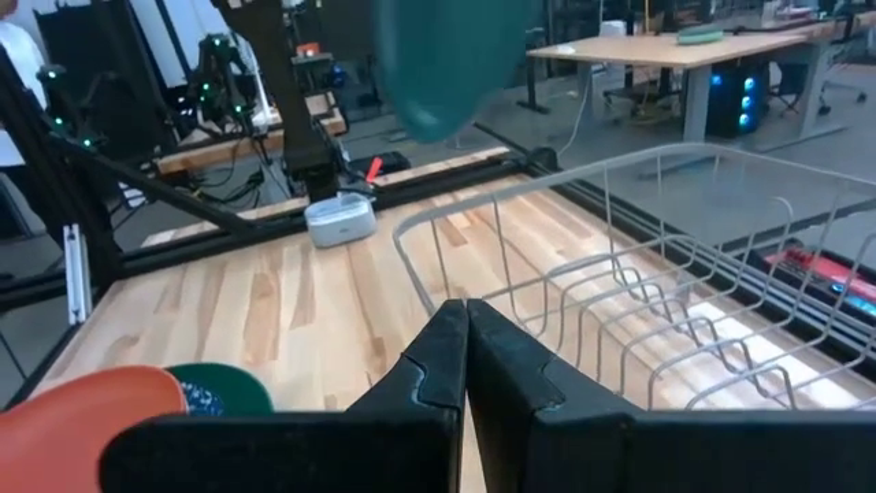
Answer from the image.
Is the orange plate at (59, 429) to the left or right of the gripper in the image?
left
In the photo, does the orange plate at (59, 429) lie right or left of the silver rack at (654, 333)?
left
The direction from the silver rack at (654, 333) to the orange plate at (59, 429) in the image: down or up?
down
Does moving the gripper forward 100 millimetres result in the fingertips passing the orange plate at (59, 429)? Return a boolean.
False
